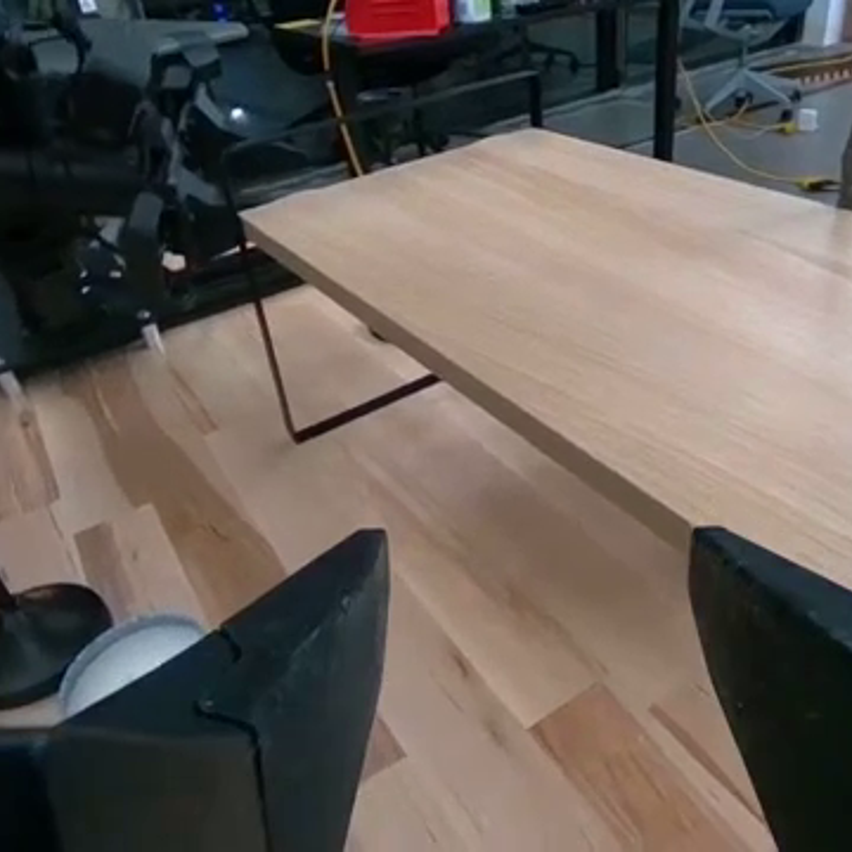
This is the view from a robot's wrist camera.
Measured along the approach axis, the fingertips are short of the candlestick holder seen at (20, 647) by nineteen centimetres.
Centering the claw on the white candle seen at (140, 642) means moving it fifteen centimetres to the left and fourteen centimetres down.
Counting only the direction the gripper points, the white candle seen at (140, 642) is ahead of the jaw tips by seventeen centimetres.
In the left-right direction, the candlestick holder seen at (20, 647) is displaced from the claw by twenty-two centimetres to the left.
